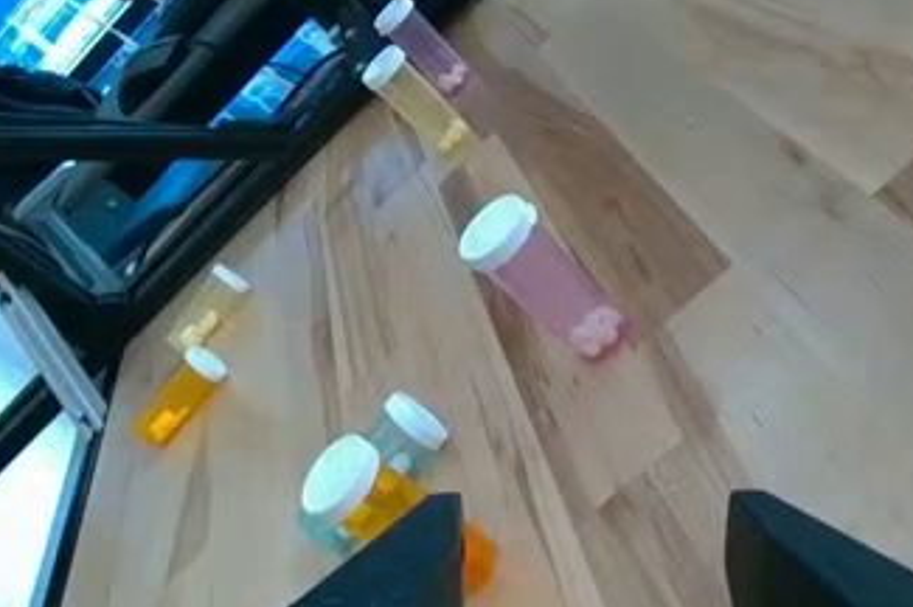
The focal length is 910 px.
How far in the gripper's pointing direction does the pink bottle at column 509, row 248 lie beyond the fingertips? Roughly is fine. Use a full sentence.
Ignoring sideways offset, the pink bottle at column 509, row 248 is ahead of the fingertips along the gripper's axis by 0.18m.

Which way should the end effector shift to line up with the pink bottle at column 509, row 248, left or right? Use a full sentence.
The pink bottle at column 509, row 248 is positioned to the gripper's left.

